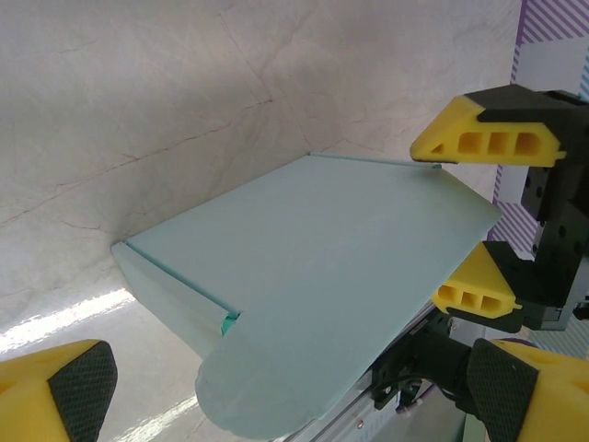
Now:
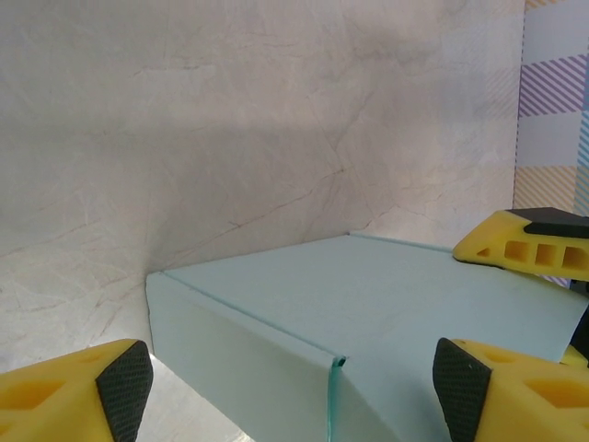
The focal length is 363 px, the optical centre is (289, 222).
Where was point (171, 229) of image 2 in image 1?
[49, 162]
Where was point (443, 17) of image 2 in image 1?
out of view
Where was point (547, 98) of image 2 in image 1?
[554, 21]
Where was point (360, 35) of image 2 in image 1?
out of view
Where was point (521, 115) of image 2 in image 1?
[523, 41]
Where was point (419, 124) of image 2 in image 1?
[376, 50]
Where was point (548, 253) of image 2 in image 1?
moved
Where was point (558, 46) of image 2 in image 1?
out of view
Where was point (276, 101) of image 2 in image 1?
[176, 20]
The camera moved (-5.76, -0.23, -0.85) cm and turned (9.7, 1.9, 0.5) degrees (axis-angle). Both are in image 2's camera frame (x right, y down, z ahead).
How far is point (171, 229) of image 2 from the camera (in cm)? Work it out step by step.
In image 1: (49, 162)
Lens distortion: small
With the camera's turn undone = (49, 162) rotated by (-9.7, -1.9, -0.5) degrees = (34, 226)
Disparity in x = 34 - 171 = -137 px
Pixels from centre = 34 - 289 = -255 px
Depth = (focal length * move right - pixels from centre * move ahead) / disparity = (363 * (-5.76) - (-255) * (-0.85)) / (-137) = (-2090.88 - 216.75) / (-137) = -2307.63 / (-137) = 16.8 cm
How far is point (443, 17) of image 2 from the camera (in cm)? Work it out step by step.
In image 1: out of view, so can't triangulate
Depth: about 34.9 cm
